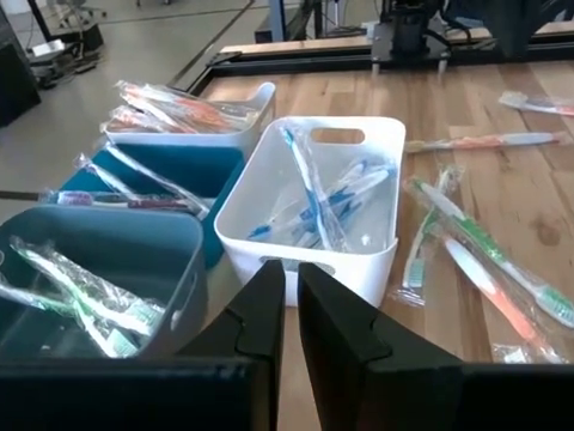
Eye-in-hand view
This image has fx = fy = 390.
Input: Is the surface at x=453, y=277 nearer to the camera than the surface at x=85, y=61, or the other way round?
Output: The surface at x=453, y=277 is closer.
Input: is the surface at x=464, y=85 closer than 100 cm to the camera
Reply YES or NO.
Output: YES
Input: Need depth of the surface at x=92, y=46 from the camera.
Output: Maybe 407.6 cm.
